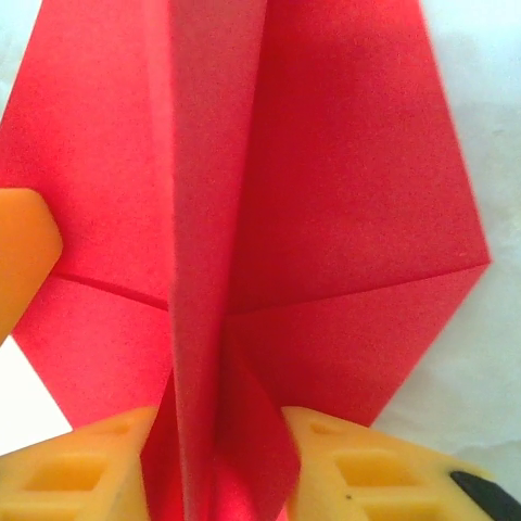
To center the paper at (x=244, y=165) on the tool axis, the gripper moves 0.00 m to the right and 0.05 m up.
